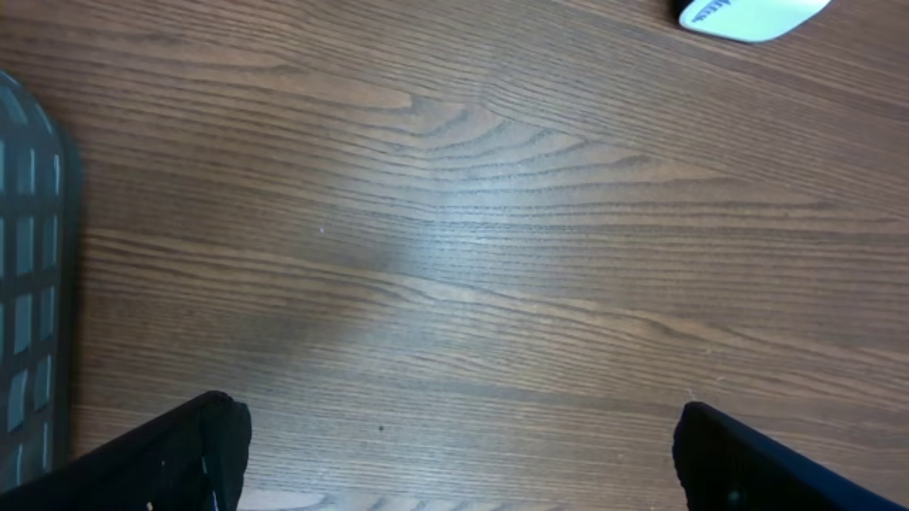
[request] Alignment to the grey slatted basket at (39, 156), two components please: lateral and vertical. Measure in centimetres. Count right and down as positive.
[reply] -20.2, -1.8
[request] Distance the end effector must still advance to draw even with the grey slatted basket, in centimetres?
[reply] 14.9
